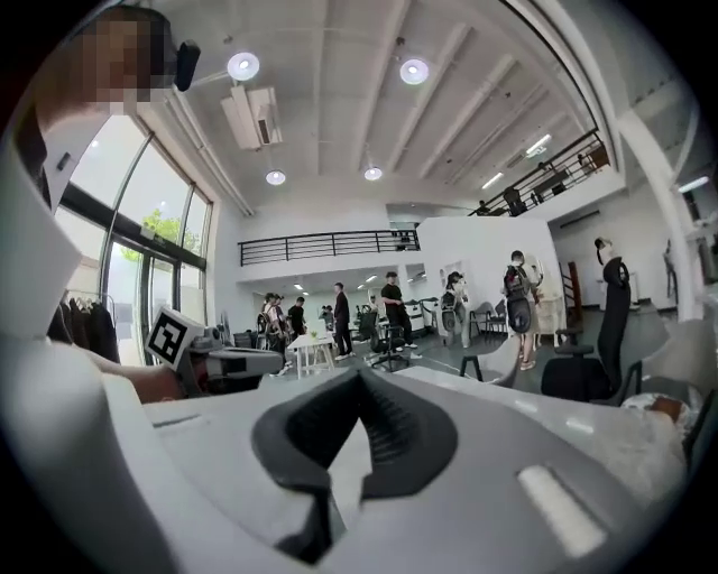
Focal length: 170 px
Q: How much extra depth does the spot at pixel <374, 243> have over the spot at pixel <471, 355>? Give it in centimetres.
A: 451
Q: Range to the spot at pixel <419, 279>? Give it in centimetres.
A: 611
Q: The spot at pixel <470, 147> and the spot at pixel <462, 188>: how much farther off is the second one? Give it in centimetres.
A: 221
